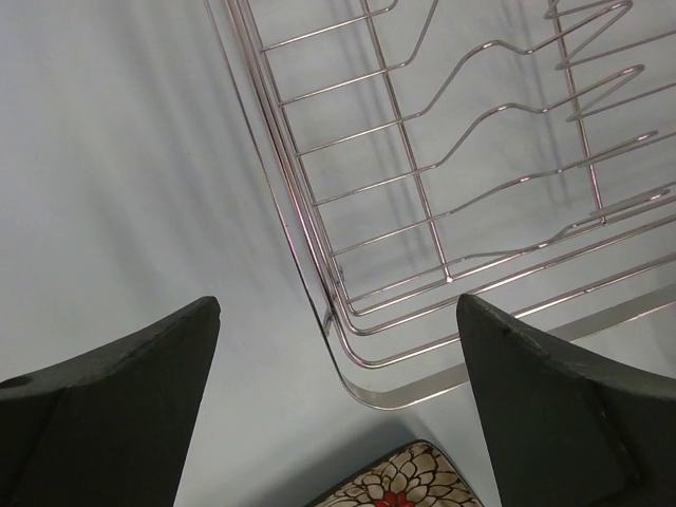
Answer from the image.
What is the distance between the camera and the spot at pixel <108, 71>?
231 mm
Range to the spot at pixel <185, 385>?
119 mm
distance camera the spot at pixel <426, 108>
259 mm
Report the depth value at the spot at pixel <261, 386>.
269 mm
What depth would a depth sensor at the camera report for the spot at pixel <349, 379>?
278 mm
